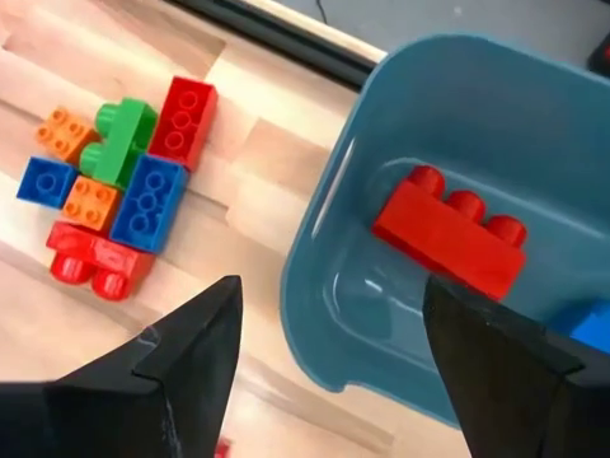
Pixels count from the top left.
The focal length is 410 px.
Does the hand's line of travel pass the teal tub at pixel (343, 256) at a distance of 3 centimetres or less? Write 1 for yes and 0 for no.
0
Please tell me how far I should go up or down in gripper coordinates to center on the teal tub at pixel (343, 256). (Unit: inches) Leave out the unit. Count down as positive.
+2.8
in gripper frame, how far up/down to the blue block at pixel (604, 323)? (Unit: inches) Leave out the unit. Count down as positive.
+3.8
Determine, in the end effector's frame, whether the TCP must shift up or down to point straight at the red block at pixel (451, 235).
down
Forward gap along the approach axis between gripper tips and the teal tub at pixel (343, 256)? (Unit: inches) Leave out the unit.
7.0
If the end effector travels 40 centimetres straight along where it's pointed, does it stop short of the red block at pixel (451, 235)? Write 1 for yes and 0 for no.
0
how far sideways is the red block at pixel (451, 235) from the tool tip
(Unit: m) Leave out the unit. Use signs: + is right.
+0.086
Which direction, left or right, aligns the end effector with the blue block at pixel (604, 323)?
right
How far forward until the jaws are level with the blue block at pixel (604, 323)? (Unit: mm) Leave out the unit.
130
